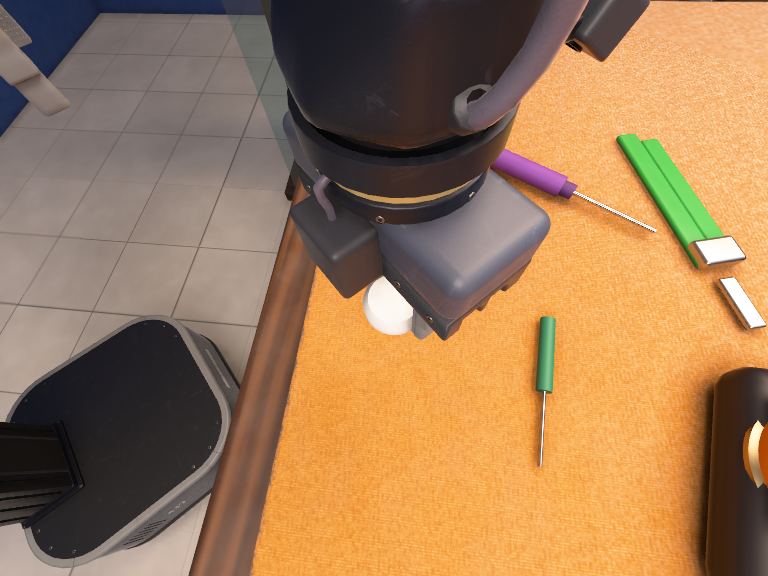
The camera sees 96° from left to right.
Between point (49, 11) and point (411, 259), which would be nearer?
point (411, 259)

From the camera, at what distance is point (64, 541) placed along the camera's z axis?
740mm

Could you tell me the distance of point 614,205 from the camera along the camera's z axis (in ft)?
1.493

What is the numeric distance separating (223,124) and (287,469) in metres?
1.761

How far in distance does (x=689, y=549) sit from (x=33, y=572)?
4.779 feet

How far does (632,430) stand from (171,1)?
2.900 m

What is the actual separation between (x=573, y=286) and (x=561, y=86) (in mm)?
363

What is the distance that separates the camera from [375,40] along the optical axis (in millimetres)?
61

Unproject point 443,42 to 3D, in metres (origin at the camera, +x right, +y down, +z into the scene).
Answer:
(0.011, -0.044, 0.062)

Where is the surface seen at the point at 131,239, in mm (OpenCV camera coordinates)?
(-1009, -194, 1385)

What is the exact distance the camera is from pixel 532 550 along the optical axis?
302mm

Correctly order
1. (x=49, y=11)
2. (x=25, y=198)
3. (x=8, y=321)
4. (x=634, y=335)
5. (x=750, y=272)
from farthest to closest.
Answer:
(x=49, y=11), (x=25, y=198), (x=8, y=321), (x=750, y=272), (x=634, y=335)

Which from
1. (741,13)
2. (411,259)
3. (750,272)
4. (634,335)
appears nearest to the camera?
(411,259)

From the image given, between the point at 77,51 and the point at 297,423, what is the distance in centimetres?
274.0

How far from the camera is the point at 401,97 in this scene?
0.070 m

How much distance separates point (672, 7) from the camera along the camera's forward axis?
0.640m

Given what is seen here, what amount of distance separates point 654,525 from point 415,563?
21.4 centimetres

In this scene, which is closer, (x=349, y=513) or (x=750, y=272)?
(x=349, y=513)

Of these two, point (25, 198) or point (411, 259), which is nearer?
point (411, 259)

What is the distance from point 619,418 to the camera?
34.5 cm

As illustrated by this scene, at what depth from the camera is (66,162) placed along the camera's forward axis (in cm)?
158.7

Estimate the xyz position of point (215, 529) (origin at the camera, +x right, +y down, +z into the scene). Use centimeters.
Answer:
(-16.6, 23.8, 34.2)

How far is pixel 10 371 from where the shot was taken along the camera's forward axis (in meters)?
1.169
